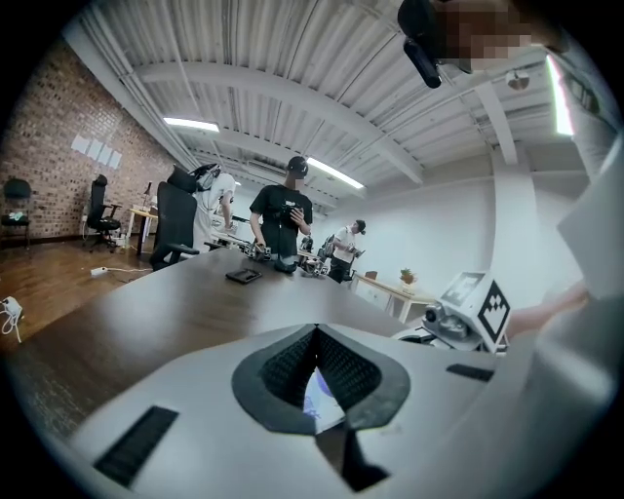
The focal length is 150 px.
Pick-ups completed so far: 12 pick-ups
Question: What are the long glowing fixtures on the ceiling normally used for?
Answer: Lighting the room.

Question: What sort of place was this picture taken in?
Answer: It is a workshop-like office with a brick wall and a white ceiling.

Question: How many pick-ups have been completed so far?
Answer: 12 pick-ups.

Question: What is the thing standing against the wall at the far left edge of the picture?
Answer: A black chair.

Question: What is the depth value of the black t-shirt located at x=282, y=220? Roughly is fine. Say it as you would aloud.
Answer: Four feet.

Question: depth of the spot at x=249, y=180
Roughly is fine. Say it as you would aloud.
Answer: Fifteen feet.

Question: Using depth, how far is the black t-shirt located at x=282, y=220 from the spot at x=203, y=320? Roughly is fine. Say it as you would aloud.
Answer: Three feet.

